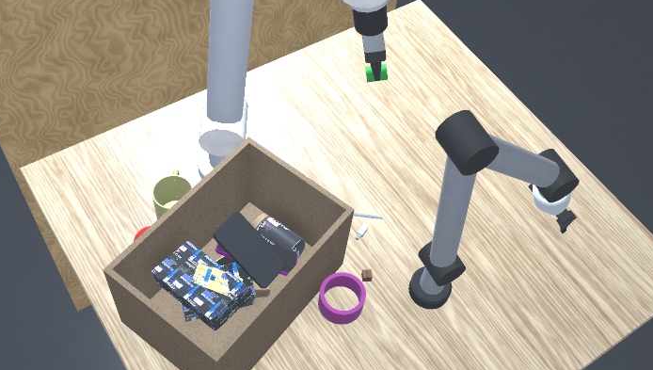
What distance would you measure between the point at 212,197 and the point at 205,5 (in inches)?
20.69

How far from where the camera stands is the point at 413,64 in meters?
1.917

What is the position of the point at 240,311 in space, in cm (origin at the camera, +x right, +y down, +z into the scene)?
(-17.2, 25.2, 150.0)

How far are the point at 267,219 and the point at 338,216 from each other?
0.611 ft

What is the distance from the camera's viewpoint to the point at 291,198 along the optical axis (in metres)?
1.505

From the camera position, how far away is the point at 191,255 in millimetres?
1404

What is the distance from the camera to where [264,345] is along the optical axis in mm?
1417

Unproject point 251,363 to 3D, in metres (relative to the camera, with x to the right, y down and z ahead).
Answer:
(-0.141, 0.337, 1.415)

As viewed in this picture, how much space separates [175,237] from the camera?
4.693ft

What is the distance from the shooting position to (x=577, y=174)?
1763 mm

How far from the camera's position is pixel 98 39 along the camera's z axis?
5.352 ft

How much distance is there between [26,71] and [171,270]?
0.564m

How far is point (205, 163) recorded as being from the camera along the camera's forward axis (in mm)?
1652

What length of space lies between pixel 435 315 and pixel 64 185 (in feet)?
2.760

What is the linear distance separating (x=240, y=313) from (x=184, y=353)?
0.201 m

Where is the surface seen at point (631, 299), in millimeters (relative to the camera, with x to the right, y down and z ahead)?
(653, 246, 1589)

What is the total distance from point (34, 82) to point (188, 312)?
0.628 m

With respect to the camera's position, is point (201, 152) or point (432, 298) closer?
point (432, 298)

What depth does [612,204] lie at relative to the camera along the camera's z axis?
1723 mm
